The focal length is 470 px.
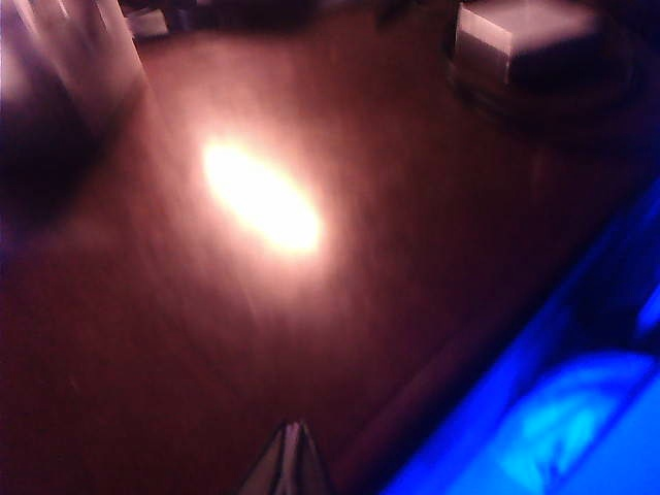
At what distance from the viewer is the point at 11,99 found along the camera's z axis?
29.1 centimetres

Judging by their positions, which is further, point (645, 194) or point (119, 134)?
point (119, 134)

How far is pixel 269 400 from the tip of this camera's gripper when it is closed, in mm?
92

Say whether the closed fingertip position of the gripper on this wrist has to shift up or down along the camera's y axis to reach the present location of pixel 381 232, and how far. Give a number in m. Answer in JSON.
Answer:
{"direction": "up", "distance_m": 0.044}

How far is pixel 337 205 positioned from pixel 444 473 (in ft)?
0.472

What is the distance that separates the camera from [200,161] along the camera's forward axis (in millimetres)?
305

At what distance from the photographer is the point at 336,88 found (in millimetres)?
361

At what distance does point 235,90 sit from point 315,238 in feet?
0.616

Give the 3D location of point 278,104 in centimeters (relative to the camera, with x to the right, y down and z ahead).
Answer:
(-4.3, -10.6, 35.1)

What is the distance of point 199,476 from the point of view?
16.5 cm

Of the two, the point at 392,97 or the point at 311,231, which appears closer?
the point at 311,231

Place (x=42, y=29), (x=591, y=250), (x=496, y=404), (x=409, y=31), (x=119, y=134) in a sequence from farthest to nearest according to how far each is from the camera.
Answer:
1. (x=409, y=31)
2. (x=119, y=134)
3. (x=42, y=29)
4. (x=591, y=250)
5. (x=496, y=404)

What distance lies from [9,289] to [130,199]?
0.258 ft

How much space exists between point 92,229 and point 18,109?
0.104m

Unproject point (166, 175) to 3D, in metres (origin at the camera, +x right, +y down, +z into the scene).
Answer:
(-0.107, -0.044, 0.297)

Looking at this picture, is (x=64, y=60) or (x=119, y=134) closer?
(x=64, y=60)

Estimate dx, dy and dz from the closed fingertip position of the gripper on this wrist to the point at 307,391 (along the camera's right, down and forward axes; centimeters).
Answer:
(-0.2, 2.0, 8.9)

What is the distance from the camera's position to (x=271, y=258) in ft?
0.780

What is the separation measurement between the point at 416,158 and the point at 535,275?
0.353ft

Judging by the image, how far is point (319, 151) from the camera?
0.995 ft

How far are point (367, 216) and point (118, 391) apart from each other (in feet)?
0.475

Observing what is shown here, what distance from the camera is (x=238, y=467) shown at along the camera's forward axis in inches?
6.53

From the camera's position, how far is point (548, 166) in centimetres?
27.4

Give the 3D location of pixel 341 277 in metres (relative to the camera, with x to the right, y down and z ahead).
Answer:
(0.003, 0.015, 0.225)

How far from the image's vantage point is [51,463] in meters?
0.172

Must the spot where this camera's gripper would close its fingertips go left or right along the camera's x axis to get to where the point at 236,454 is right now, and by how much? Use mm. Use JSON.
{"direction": "left", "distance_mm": 27}

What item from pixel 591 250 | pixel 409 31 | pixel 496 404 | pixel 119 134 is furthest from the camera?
pixel 409 31
